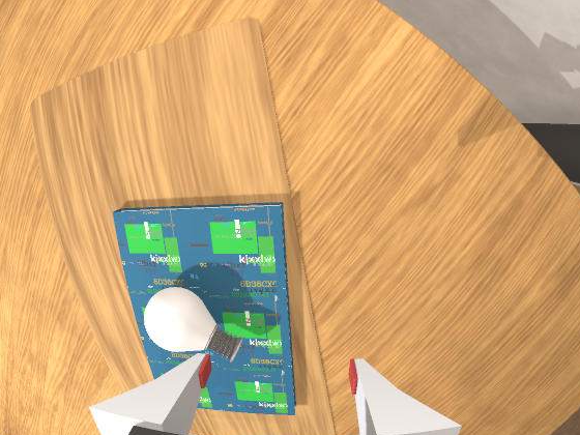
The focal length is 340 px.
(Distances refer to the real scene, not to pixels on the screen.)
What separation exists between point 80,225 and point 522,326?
0.489 meters

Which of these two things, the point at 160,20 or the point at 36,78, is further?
the point at 36,78

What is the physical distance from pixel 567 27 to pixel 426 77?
0.820 feet

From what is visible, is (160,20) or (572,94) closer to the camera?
(160,20)

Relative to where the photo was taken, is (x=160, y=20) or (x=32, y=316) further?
(x=32, y=316)

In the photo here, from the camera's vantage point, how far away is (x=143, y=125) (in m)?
0.278

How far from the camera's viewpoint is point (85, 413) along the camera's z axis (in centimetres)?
39.8

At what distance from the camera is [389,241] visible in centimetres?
28.6

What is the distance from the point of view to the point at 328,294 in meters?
0.304

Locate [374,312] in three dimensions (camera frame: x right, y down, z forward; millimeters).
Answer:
(80, 90, 305)

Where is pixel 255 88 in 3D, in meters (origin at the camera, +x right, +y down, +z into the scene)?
(-0.029, -0.105, 0.262)

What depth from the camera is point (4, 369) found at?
16.02 inches

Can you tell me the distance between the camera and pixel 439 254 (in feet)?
0.934

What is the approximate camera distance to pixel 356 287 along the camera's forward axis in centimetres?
30.0

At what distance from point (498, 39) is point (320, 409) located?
1.922 feet

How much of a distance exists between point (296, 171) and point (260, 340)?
0.523ft

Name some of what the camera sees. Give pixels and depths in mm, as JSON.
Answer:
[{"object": "bulb", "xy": [185, 324], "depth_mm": 251}, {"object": "book", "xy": [229, 287], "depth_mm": 292}]

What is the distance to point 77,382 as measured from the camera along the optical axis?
1.245ft
